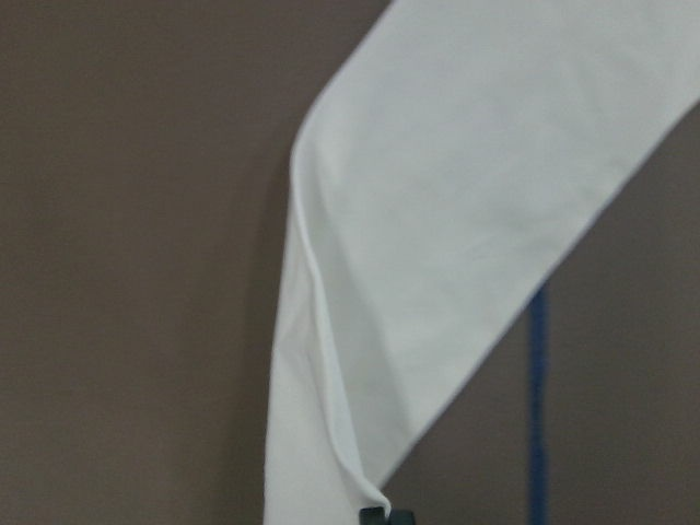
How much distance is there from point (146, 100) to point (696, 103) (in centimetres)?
27.0

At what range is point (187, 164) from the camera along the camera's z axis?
0.193 metres

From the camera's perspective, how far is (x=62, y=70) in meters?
0.177

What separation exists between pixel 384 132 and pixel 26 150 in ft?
0.441

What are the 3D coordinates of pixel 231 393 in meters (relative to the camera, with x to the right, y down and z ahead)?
(-0.049, 0.053, 0.210)

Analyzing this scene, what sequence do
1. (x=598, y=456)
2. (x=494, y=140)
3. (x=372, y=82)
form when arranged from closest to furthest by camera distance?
1. (x=372, y=82)
2. (x=494, y=140)
3. (x=598, y=456)

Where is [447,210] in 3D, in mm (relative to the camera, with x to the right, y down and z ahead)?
(44, -25, 230)

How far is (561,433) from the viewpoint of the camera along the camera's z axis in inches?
10.76

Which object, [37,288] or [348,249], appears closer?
[37,288]

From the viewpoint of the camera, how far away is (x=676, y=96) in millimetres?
264

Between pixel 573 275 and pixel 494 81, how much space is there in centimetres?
10.5

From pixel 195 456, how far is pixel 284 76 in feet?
0.519

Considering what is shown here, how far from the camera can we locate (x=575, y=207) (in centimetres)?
25.2

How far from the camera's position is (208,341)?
0.205m

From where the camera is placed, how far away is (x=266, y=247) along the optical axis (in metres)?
0.207

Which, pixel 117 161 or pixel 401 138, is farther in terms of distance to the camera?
pixel 401 138

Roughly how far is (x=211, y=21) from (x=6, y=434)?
0.561 ft

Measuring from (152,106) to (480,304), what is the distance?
16.4 centimetres

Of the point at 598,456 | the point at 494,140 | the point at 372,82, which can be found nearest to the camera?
the point at 372,82

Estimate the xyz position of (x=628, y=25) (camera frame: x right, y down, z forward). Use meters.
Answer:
(0.138, -0.119, 0.251)

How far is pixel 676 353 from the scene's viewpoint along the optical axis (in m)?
0.295

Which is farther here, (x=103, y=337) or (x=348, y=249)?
(x=348, y=249)

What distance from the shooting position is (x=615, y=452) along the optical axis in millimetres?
289
